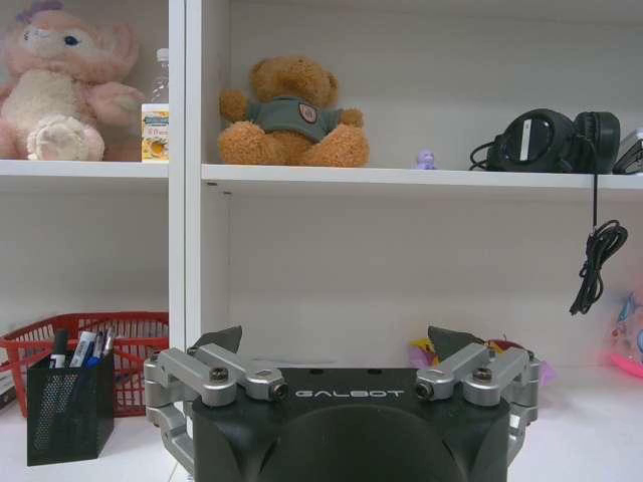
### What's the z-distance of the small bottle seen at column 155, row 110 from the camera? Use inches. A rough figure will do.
It's 20 in away.

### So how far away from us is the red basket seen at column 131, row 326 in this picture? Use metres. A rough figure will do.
Its depth is about 0.70 m.

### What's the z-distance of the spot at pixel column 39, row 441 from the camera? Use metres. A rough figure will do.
Roughly 0.44 m.

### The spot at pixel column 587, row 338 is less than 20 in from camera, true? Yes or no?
No

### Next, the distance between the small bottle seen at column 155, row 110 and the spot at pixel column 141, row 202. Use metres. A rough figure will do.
Around 0.25 m.

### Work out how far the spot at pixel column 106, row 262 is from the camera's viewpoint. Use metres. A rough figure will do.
I'd estimate 0.70 m.

